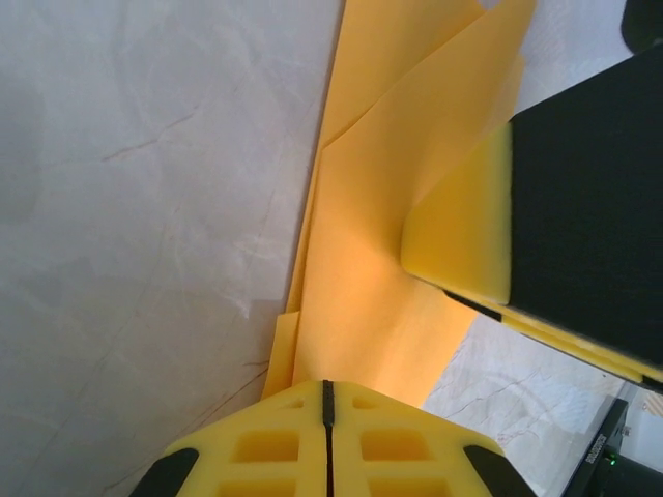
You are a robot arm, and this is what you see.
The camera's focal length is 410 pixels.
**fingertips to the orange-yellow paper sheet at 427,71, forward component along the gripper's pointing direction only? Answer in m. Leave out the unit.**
0.054

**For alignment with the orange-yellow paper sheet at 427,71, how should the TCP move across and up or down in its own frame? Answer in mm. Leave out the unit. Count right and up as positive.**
(+27, +67)

